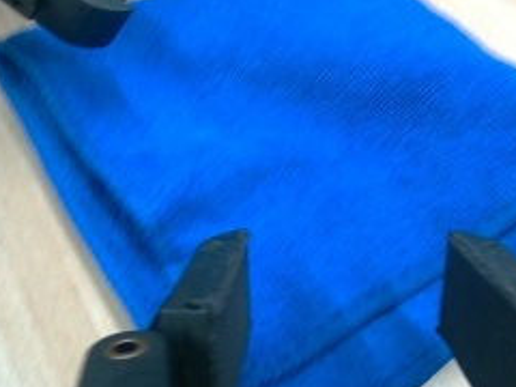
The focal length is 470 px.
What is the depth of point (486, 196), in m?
0.134
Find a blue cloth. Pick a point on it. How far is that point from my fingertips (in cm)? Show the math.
Where the fingertips would meet: at (343, 263), depth ≈ 11.2 cm
Blue cloth: at (325, 140), depth ≈ 14.9 cm
Forward = object depth - fingertip depth = 14.9 - 11.2 = 3.7 cm
Right of the fingertips ≈ -0.3 cm
Down from the fingertips ≈ -3.7 cm
Straight-line distance = √(forward² + right² + down²) = √(3.7² + (-0.3)² + (-3.7)²) = 5.2 cm
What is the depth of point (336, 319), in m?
0.123
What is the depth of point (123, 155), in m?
0.145
